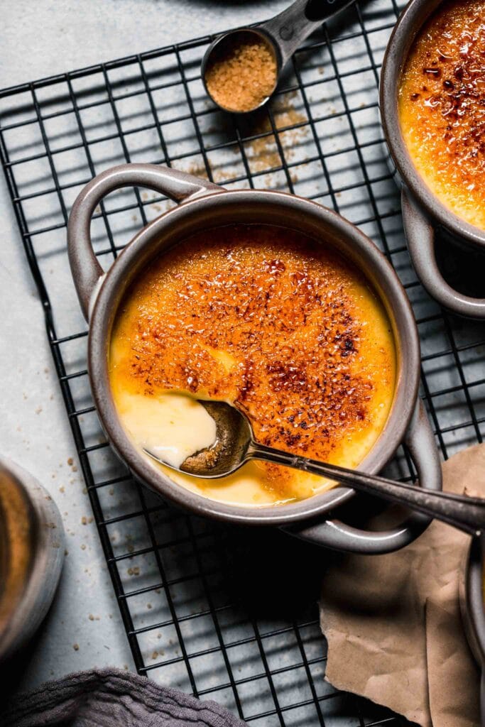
Input: Checking: how far is the ceramic ramekin near (248, 211) from my camera right now?
Output: Its depth is about 17.7 inches.
Input: How far is the ramekin handle near (94, 198) to the spoon bowl near (232, 43)?
Output: Straight line: 3.5 inches.
Input: Check whether the distance from the camera to pixel (162, 583) exceeds 36 inches.
Output: No
Input: What's the depth to the spoon bowl near (232, 43)?
Output: That's 19.0 inches.
Input: What's the distance from my viewpoint to the caramelized sugar crust near (261, 336)?
Output: About 18.0 inches.
